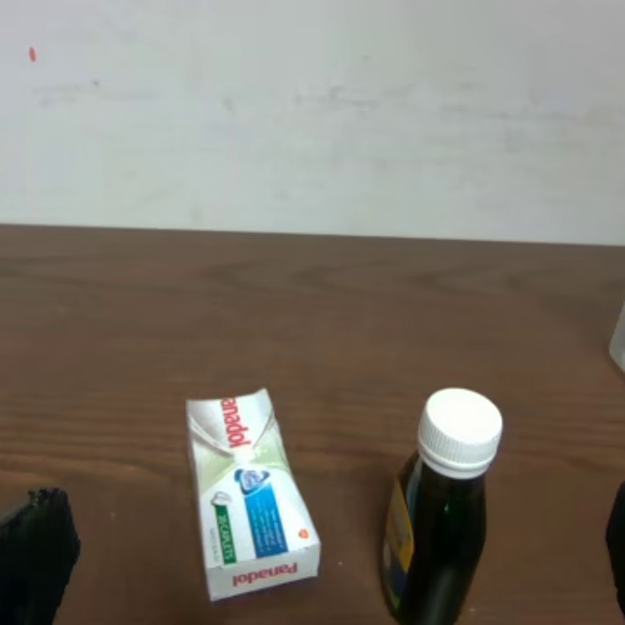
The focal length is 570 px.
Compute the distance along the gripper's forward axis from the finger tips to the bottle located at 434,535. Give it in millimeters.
89 millimeters
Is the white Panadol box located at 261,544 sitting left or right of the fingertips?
left
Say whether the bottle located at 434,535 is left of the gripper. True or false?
false
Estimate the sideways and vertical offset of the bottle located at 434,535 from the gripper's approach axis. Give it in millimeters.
right 42 millimeters, down 103 millimeters
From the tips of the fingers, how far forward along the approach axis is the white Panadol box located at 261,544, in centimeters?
10.7 centimeters
